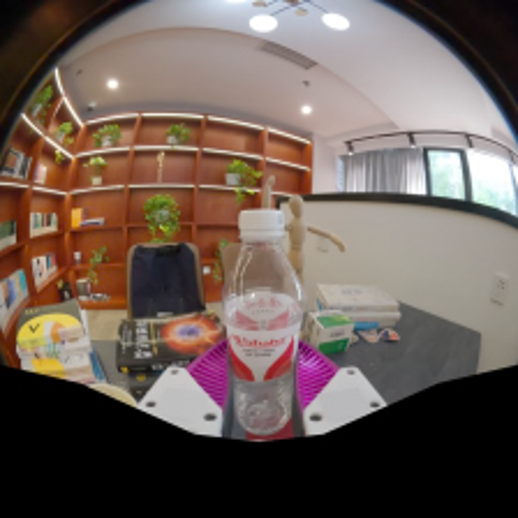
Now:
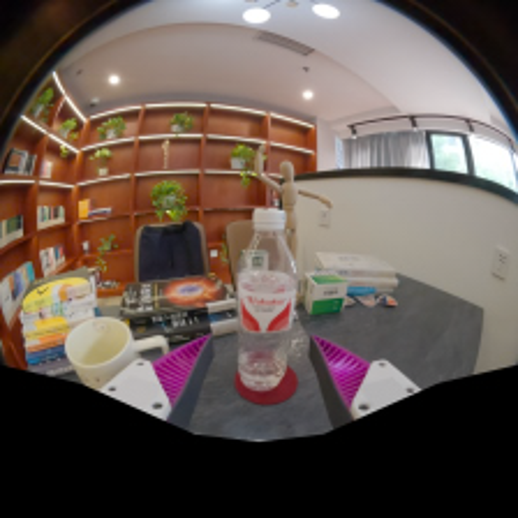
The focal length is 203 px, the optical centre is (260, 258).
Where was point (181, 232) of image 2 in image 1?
[175, 254]
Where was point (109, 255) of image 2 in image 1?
[101, 267]
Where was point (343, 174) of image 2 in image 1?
[344, 198]
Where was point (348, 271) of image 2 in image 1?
[352, 307]
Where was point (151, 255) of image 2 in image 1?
[144, 277]
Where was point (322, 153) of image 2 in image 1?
[318, 170]
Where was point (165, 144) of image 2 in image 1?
[160, 156]
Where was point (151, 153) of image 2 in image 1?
[146, 165]
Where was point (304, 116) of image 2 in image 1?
[301, 132]
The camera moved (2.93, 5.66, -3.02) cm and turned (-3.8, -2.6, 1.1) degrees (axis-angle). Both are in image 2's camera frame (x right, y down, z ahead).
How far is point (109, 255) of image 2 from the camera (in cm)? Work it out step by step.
In image 1: (101, 267)
Lens distortion: too large to triangulate
Depth by eye: about 193.4 cm
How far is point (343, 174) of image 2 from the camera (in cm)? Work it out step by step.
In image 1: (344, 198)
Lens distortion: too large to triangulate
Depth by eye: about 87.3 cm
